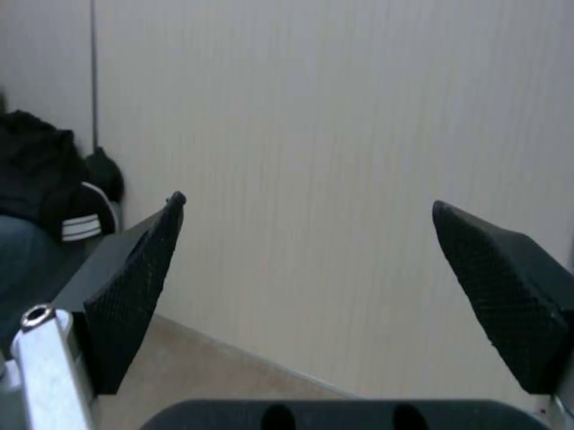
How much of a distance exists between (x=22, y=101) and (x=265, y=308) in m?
1.047

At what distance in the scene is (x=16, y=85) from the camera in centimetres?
104.6

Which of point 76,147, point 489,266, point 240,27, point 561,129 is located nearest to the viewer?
point 489,266

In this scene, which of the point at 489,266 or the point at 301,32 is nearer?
the point at 489,266

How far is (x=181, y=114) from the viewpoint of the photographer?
0.854 m

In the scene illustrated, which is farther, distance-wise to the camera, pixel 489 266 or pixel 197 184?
pixel 197 184

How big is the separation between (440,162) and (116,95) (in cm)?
94.7

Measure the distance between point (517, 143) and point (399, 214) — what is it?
0.852 feet

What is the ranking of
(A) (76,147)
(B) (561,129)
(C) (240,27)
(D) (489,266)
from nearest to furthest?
1. (D) (489,266)
2. (B) (561,129)
3. (C) (240,27)
4. (A) (76,147)

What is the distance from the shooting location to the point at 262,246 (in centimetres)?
82.1

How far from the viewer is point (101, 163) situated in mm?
926

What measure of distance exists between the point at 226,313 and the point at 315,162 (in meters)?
0.434

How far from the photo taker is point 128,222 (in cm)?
97.2

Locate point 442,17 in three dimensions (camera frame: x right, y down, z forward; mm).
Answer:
(340, -326, 622)

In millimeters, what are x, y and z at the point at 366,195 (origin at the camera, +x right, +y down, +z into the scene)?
(199, -41, 716)

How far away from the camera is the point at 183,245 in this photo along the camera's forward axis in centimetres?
91.2

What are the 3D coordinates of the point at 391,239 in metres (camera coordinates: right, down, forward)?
(0.258, 0.039, 0.708)

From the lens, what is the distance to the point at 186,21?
2.669ft

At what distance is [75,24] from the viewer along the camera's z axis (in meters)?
0.931

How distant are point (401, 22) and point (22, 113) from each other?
3.926 feet

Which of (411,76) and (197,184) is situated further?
(197,184)

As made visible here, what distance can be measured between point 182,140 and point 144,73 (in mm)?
197

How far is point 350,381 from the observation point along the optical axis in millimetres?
783
